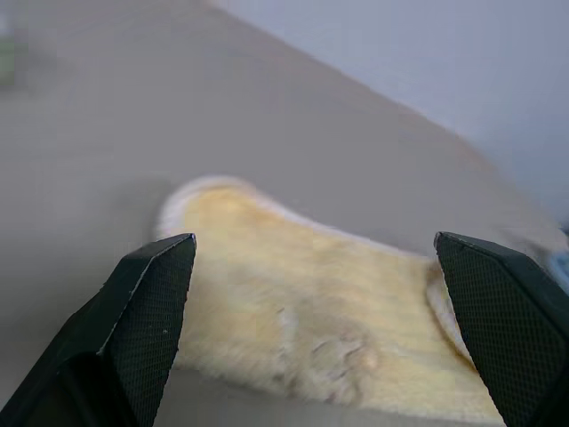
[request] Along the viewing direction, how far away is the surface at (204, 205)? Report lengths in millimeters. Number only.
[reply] 205
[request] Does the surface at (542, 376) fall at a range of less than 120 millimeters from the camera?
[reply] Yes.
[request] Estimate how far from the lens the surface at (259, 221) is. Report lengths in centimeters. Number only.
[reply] 22.1
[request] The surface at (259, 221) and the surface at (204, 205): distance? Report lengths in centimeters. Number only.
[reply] 3.6
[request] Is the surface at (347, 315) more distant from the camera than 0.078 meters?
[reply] Yes.
